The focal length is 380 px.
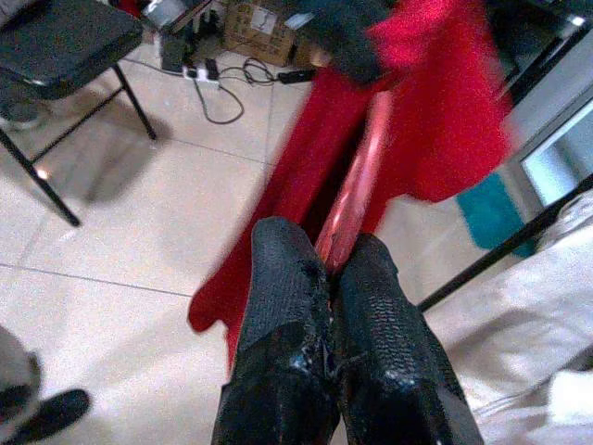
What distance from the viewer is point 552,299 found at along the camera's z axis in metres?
0.408

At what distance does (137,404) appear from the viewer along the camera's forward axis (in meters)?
0.757

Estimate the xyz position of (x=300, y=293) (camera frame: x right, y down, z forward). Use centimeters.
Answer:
(0.1, 1.3, 6.2)

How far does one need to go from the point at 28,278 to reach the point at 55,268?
0.181 ft

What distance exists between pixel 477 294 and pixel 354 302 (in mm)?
431

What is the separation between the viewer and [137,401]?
0.760 m

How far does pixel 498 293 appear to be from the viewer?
1.378 feet

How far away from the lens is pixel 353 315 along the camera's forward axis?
64 millimetres

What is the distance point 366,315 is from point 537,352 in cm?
50.4

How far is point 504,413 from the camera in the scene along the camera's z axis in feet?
1.627

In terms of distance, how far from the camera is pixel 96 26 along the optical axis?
868 millimetres

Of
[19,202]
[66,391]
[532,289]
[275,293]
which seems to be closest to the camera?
[275,293]

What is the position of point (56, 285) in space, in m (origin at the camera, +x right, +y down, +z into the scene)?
(-0.558, 0.155, 0.862)

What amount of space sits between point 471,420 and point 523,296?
419 mm

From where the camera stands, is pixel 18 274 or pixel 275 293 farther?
pixel 18 274

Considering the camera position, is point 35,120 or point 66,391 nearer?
point 66,391

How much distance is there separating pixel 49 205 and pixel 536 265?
3.577ft

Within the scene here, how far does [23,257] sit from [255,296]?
1048 millimetres

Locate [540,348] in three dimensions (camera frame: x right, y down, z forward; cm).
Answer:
(29.4, 15.7, 45.0)

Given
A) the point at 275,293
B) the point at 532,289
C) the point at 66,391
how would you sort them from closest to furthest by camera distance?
the point at 275,293
the point at 532,289
the point at 66,391

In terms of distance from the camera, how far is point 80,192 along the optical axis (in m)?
1.038

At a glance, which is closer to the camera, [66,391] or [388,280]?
[388,280]

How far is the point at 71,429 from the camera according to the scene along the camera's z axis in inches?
27.79
